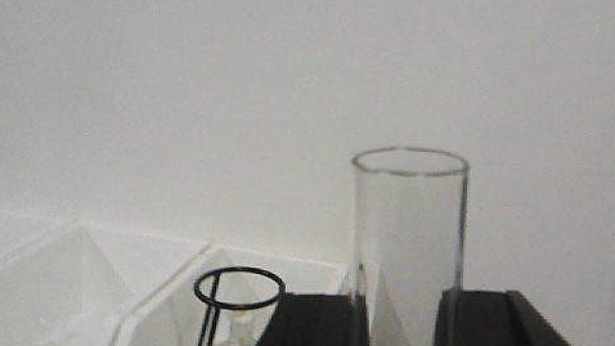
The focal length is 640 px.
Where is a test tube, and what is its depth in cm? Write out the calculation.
Location: (409, 252)
Opposite edges: (355, 259), (462, 264)
Span in the image = √((462 − 355)² + (264 − 259)²) = 107 px
Real span ≈ 2.1 cm
Distance = focal length × real span / span in the image = 640 × 2.1 / 107 = 12.6 cm
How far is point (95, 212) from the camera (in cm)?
71.8
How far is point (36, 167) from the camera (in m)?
0.712
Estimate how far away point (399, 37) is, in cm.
63.0
